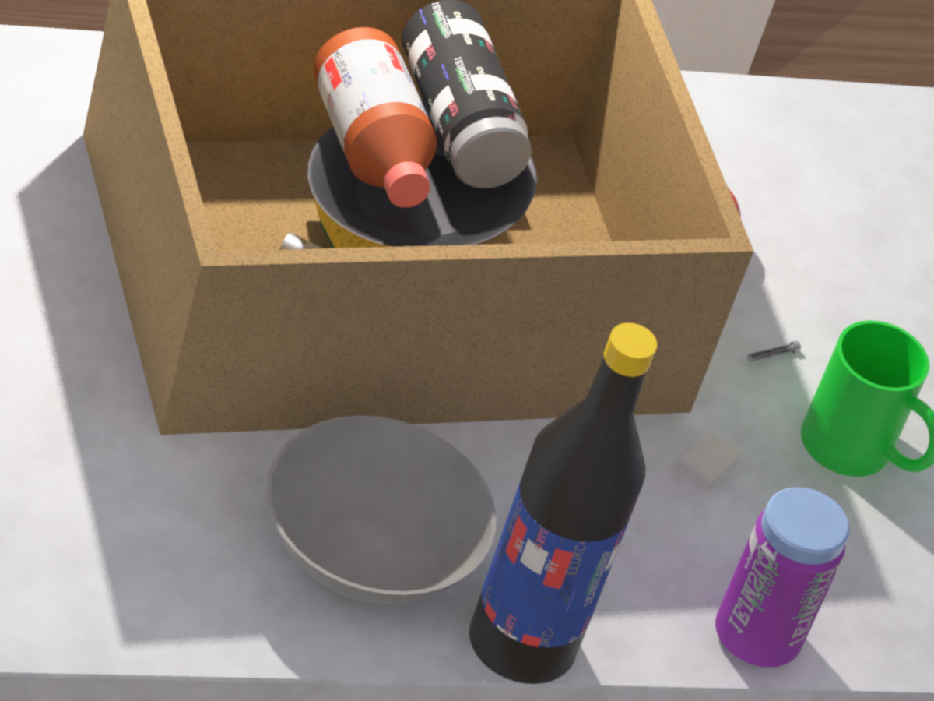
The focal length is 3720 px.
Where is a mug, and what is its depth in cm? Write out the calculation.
Location: (869, 401)
Opposite edges: (867, 320), (867, 475)
Span in pixels = 475 - 320 = 155 px
Real span ≈ 11.5 cm
Depth = focal length · real span / span in pixels = 3720 · 11.5 / 155 = 276.0 cm
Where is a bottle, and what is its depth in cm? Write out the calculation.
Location: (566, 523)
Opposite edges: (520, 483), (628, 521)
Span in pixels = √((628 - 520)² + (521 - 483)²) = 114 px
Real span ≈ 7.5 cm
Depth = focal length · real span / span in pixels = 3720 · 7.5 / 114 = 244.7 cm
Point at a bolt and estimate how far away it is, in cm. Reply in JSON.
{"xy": [775, 351], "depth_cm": 277.8}
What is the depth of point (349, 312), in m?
2.55
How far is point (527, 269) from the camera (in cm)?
255.8
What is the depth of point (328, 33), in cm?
274.8
